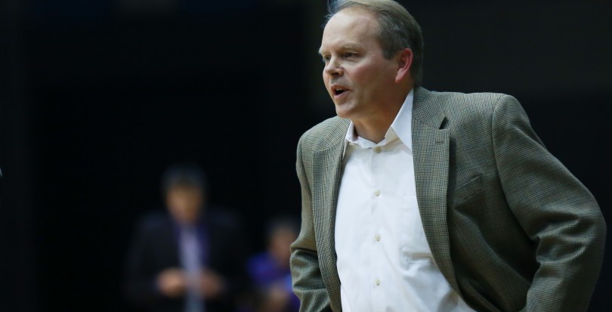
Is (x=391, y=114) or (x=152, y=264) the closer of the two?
(x=391, y=114)

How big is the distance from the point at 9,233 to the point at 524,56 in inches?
212

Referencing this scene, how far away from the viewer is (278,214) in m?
18.8

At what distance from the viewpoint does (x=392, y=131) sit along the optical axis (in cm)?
542

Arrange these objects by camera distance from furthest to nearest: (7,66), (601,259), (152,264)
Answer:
(7,66) → (152,264) → (601,259)

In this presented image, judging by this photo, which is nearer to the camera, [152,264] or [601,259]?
[601,259]

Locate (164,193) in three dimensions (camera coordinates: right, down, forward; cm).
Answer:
(-142, 37, 2030)

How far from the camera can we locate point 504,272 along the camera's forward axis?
16.8ft

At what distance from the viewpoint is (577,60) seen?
55.8ft

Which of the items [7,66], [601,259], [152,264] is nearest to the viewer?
[601,259]

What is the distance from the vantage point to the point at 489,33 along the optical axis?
57.0ft

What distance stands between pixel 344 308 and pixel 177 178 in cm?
868

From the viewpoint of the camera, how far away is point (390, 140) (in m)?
5.44

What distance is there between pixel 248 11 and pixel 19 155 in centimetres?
263

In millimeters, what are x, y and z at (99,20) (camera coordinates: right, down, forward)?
(-2010, -1323, 19626)

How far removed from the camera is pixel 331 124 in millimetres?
5946

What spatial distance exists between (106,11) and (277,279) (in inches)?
173

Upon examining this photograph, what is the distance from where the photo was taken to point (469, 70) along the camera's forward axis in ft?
56.9

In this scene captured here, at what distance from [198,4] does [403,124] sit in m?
14.1

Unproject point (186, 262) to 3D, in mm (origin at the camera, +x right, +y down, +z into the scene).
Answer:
(-822, 732, 13864)

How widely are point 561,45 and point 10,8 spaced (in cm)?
560

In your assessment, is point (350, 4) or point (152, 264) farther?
point (152, 264)

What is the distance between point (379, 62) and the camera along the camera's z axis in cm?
541
